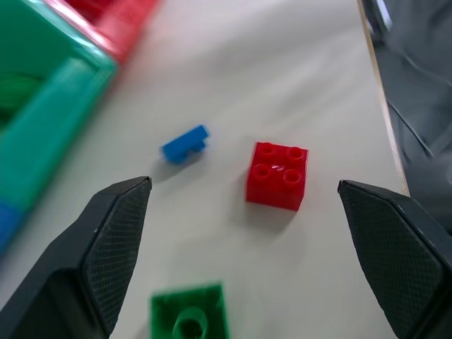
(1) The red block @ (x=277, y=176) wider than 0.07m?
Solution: No
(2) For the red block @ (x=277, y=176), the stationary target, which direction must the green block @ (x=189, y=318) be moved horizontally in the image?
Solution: right
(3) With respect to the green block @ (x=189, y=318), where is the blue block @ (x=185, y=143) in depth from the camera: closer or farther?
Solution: farther
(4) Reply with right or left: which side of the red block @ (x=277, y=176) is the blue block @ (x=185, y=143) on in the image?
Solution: left
